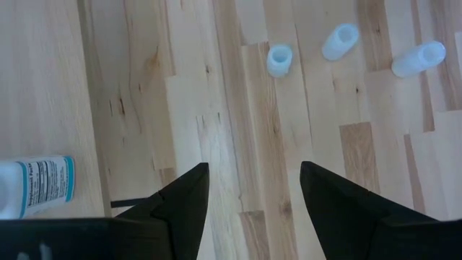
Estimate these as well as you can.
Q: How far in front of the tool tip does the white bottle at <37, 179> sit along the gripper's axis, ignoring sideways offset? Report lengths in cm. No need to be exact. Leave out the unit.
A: 8
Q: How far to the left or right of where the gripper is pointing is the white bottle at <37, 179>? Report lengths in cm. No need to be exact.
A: left by 18
